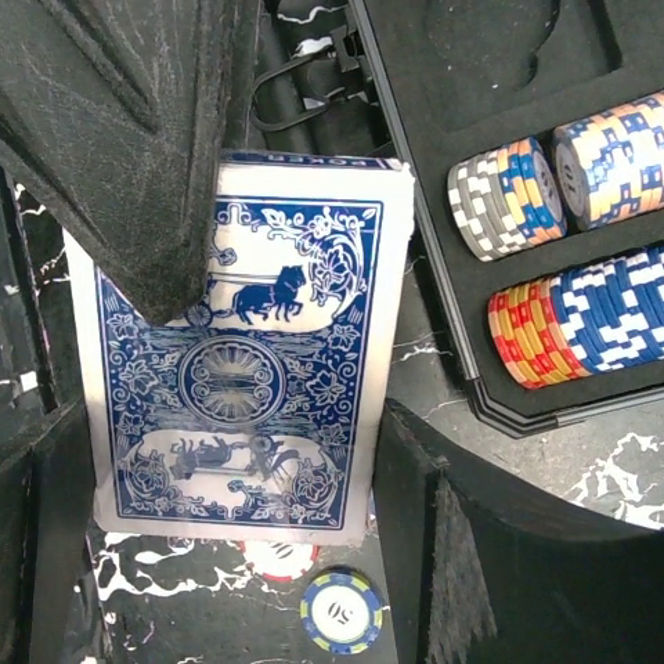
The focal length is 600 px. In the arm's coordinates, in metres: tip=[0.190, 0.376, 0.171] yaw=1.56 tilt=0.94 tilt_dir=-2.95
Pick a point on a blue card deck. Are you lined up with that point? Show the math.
Blue card deck: at (234, 393)
Where the gripper would land if lowered vertically: (235, 409)
Gap right in the image: about 0.007 m
Gap up in the image: about 0.005 m
Image right, in the arm's axes = (cos(yaw), sin(yaw)) = (cos(1.56), sin(1.56)) = (0.011, 1.000)
Image up, in the arm's axes = (-sin(yaw), cos(yaw)) = (-1.000, 0.011)
Move = gap right * image right + gap up * image up = 0.007 * (0.011, 1.000) + 0.005 * (-1.000, 0.011) = (-0.005, 0.007) m
Target = tip + move = (0.190, 0.376) + (-0.005, 0.007) = (0.185, 0.383) m
Length of the move = sqrt((-0.005)^2 + 0.007^2) = 0.009 m
Lined up (within 0.02 m)? 0.009 < 0.02, so yes
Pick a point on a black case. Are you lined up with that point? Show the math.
Black case: at (491, 69)
Where the gripper would land if lowered vertically: (235, 409)
Gap right in the image: about 0.076 m
Gap up in the image: about 0.132 m
Image right, in the arm's axes = (cos(yaw), sin(yaw)) = (cos(1.56), sin(1.56)) = (0.011, 1.000)
Image up, in the arm's axes = (-sin(yaw), cos(yaw)) = (-1.000, 0.011)
Move = gap right * image right + gap up * image up = 0.076 * (0.011, 1.000) + 0.132 * (-1.000, 0.011) = (-0.131, 0.077) m
Target = tip + move = (0.190, 0.376) + (-0.131, 0.077) = (0.059, 0.453) m
Length of the move = sqrt((-0.131)^2 + 0.077^2) = 0.152 m
Lined up (within 0.02 m)? 0.152 >= 0.02, so no
